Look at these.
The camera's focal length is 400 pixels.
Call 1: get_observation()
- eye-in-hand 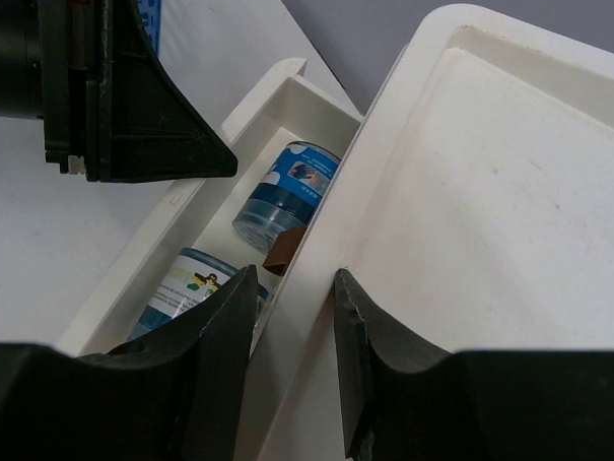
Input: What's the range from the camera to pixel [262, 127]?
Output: 291 mm
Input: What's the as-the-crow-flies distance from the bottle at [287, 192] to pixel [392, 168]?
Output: 93 mm
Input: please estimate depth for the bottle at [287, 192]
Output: 254 mm
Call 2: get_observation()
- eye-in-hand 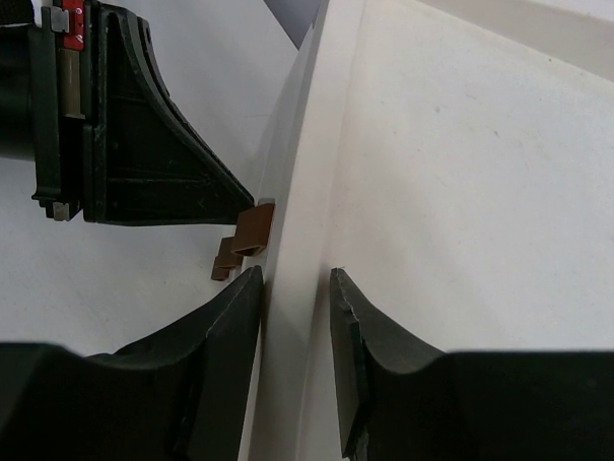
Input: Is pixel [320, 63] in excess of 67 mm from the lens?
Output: yes
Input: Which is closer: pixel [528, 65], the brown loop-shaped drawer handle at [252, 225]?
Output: the brown loop-shaped drawer handle at [252, 225]
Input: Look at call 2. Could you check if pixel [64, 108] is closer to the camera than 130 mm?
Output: no
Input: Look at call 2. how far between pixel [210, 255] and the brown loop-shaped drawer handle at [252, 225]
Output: 206 mm
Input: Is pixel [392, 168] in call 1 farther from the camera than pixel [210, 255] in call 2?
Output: no
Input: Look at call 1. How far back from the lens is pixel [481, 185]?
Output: 174 mm
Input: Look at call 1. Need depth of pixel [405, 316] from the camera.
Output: 157 mm
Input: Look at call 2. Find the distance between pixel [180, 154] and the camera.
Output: 201 mm
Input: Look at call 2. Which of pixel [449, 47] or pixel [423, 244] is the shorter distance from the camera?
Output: pixel [423, 244]
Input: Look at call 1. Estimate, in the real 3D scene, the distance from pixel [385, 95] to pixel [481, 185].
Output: 58 mm
